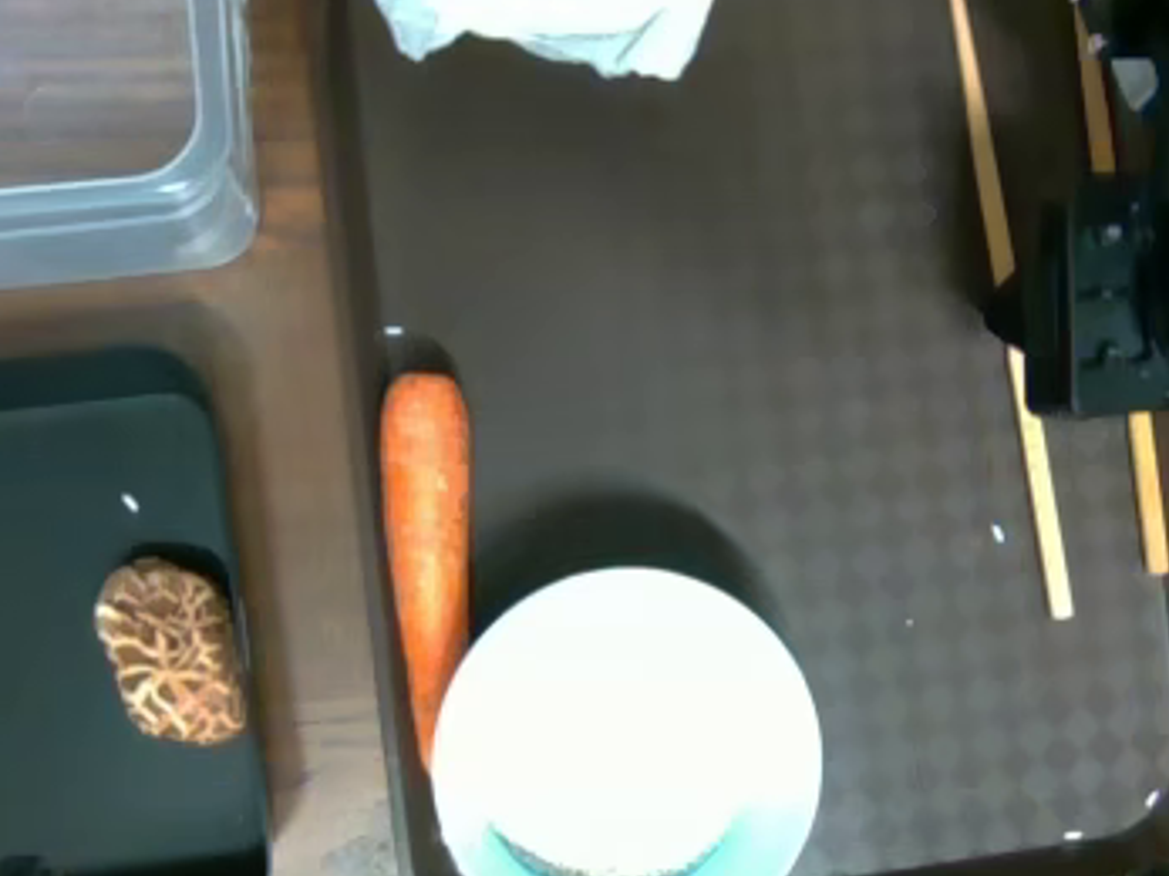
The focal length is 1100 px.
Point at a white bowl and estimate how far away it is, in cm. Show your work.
Pixel: (631, 702)
Opposite edges: (436, 764), (820, 764)
Span in the image = 820 - 436 = 384 px
Actual span ≈ 12.1 cm
Depth = focal length × actual span / span in the image = 1100 × 12.1 / 384 = 34.7 cm
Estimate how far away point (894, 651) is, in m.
0.393
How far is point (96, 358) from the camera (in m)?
0.371
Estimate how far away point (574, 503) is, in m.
0.385
